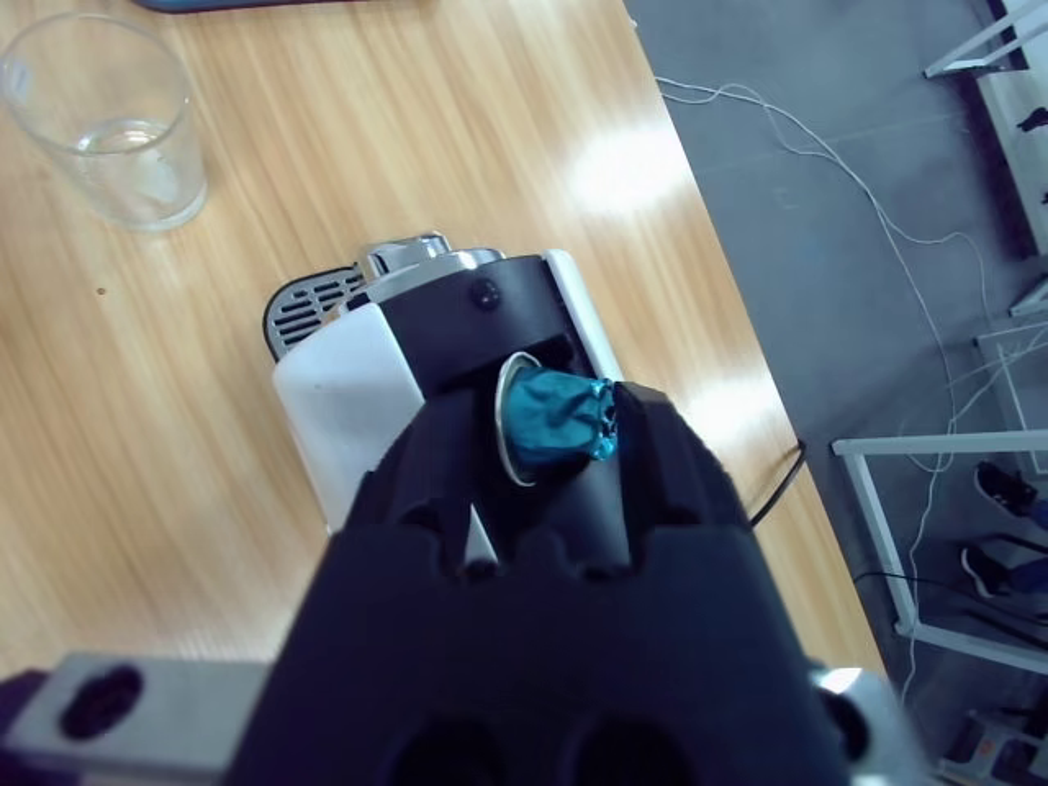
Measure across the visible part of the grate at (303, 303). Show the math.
Real size ≈ 6.4 cm
Edges: (266, 340), (341, 267)
Size in the image = √((341 − 266)² + (340 − 267)²) = 105 px
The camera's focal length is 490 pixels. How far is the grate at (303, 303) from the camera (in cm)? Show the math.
Distance = focal length × real size / size in the image = 490 × 6.4 / 105 = 29.9 cm
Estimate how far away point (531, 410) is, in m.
0.120
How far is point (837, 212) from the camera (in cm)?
190.0
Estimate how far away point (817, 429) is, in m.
1.697
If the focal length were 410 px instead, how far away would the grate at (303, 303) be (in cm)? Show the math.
Distance = focal length × real size / size in the image = 410 × 6.4 / 105 = 25.0 cm
